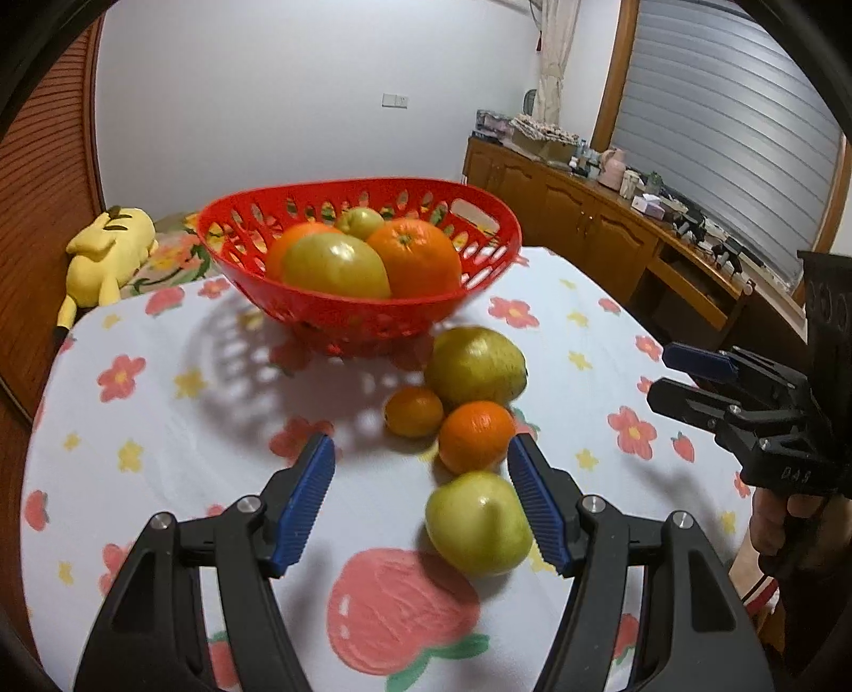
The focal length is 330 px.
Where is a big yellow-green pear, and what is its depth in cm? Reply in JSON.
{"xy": [475, 366], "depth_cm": 19.2}
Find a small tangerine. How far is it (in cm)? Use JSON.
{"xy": [414, 411], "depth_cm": 19.2}
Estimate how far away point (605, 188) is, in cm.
141.5
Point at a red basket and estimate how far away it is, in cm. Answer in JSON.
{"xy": [373, 314], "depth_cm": 16.5}
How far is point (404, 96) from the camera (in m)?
1.608
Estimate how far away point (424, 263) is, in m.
0.209
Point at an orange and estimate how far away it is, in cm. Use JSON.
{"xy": [477, 437], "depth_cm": 16.8}
